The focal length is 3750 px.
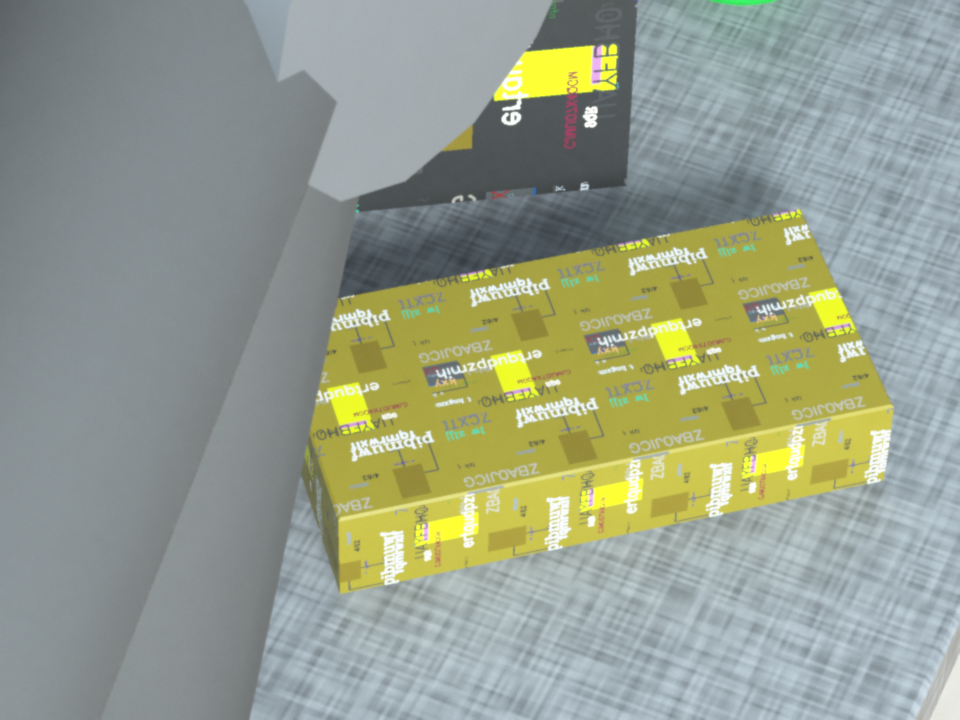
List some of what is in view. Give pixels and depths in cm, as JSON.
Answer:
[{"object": "box", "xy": [588, 400], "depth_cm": 113.8}]

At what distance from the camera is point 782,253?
118.1 centimetres

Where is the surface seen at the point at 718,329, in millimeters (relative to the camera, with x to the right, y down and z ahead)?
(74, -9, 1159)

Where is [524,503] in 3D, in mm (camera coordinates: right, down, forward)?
(13, 43, 1124)

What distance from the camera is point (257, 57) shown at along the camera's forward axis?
2.281 feet

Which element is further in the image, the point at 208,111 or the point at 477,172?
the point at 477,172

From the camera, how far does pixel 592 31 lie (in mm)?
1195

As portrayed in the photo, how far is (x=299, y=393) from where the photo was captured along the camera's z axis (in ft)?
2.638

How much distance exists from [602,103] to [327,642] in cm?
21.3

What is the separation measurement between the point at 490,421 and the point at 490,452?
0.012m

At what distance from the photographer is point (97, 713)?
0.656m

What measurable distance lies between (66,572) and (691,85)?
26.27 inches

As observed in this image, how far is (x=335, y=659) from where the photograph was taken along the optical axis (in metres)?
1.116

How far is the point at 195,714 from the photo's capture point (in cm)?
84.2

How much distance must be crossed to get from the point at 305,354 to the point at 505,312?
369mm

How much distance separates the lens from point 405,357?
1149 millimetres

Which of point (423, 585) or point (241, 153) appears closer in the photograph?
point (241, 153)

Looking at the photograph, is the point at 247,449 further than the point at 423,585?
No
